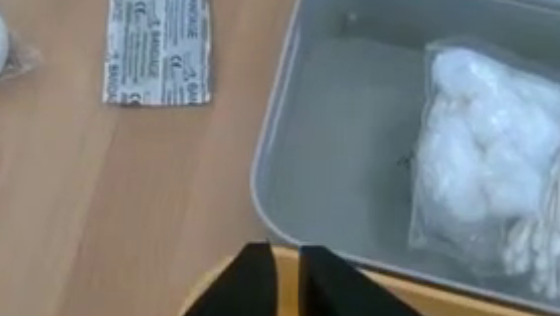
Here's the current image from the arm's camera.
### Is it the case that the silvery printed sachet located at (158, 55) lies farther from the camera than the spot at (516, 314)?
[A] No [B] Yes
B

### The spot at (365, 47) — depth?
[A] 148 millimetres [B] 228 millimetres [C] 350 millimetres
C

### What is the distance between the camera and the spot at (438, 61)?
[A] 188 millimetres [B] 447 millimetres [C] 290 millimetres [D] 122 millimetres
C

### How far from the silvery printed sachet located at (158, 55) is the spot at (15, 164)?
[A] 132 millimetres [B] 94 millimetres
B

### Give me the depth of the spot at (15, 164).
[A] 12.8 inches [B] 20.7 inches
A

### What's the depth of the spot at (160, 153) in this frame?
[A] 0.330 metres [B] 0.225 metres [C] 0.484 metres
A

